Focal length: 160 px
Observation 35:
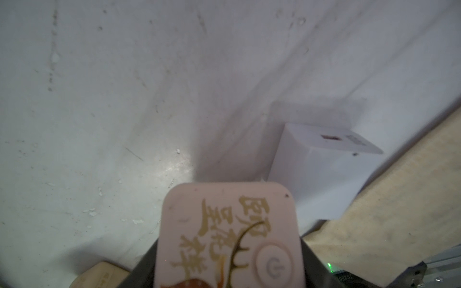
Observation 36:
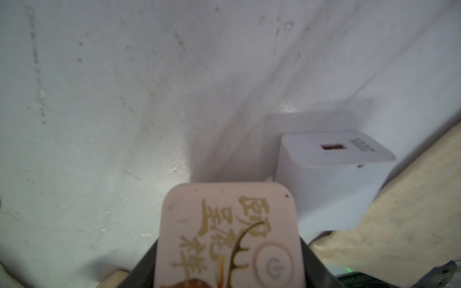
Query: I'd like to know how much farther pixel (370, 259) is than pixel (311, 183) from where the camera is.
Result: 8.2 cm
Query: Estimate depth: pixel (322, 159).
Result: 7.6 cm
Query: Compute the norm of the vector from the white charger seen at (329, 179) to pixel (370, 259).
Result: 15.5 cm
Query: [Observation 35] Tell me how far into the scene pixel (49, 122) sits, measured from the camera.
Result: 9.7 cm
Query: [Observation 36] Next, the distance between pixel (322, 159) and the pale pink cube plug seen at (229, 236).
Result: 5.3 cm
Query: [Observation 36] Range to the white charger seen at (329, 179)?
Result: 7.7 cm
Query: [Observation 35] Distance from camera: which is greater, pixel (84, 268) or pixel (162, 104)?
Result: Pixel (84, 268)
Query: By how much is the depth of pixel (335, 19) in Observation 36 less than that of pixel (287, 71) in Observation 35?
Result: 2.0 cm
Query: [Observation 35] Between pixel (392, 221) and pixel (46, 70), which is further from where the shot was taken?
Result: Pixel (392, 221)
